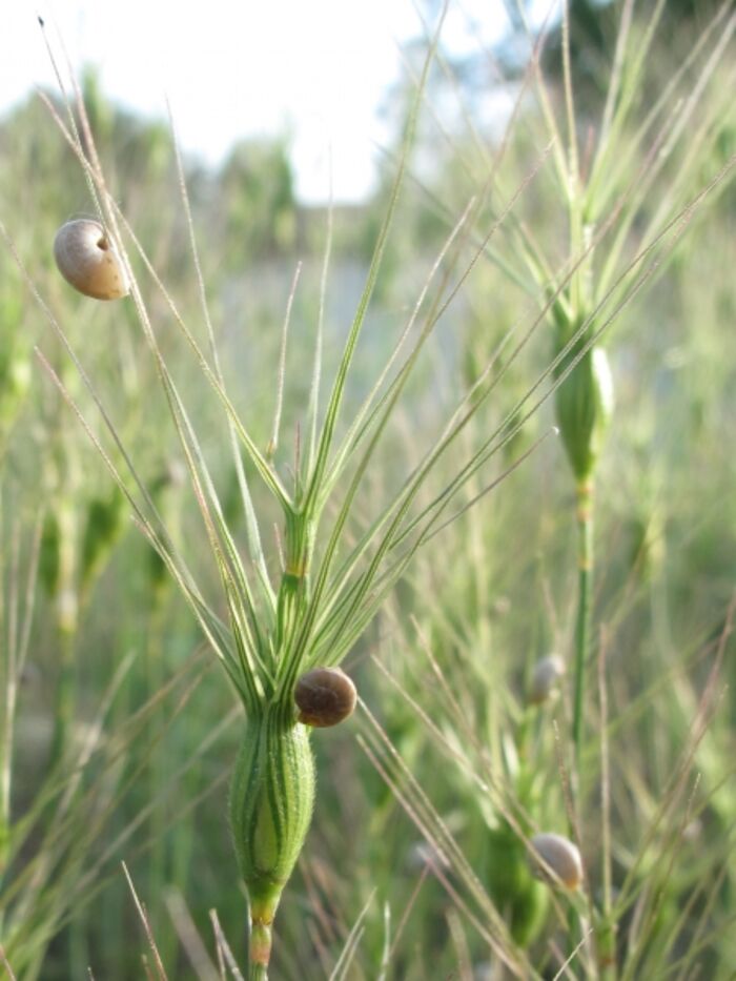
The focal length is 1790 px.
What distance separates the spot at pixel (258, 756) from the camera, in centimeters? No need to be exact. Digits only.
=> 11
What distance separates the slender grass stalk near (583, 610) from the camera, in centimeters? No need to be exact. Digits only.
=> 14
What distance separates the green seed pod near (269, 815) from the camera, in centimeters? No need to be exact. Digits only.
=> 11
